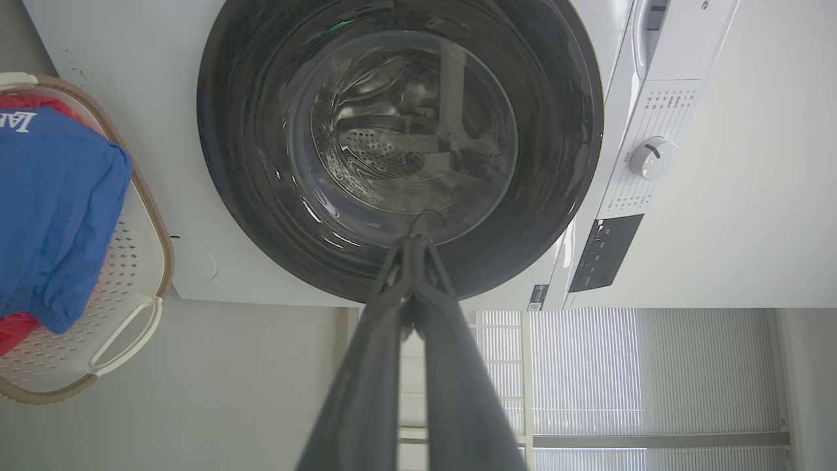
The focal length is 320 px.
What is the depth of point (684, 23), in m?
0.347
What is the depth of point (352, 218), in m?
0.524
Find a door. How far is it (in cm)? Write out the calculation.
Location: (249, 197)
Edges: (203, 151), (599, 151)
Span in pixels = 599 − 203 = 396 px
Physical span ≈ 49.1 cm
Depth = focal length × physical span ÷ span in pixels = 320 × 49.1 ÷ 396 = 39.7 cm
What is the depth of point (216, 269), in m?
0.570
